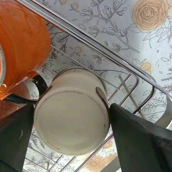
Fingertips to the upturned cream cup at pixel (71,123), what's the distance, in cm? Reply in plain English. Straight-line range from the fingertips to the upturned cream cup at pixel (71,123): 2.4 cm.
